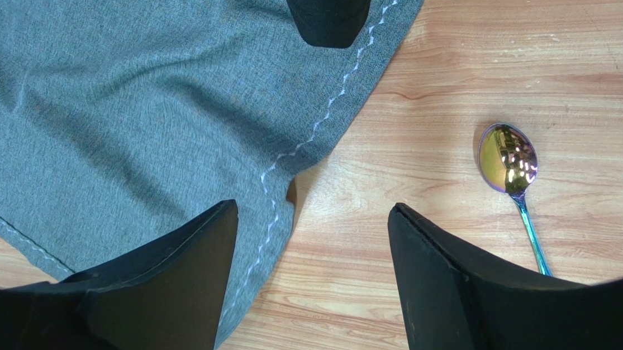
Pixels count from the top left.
What depth would a depth sensor at the camera report for the napkin seen at 127,93 in inches?
13.6 inches
Which is nearer to us in this shot, pixel 514,258 or pixel 185,155?
pixel 514,258
Between the spoon seen at 509,162 and the napkin seen at 127,93, what's the distance in inches?
13.2 inches
